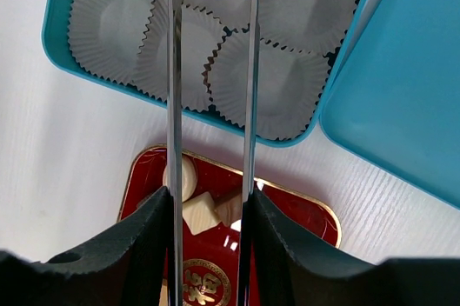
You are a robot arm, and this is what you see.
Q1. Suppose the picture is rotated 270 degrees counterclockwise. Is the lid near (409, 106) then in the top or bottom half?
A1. Bottom.

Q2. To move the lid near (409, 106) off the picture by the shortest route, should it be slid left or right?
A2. Right.

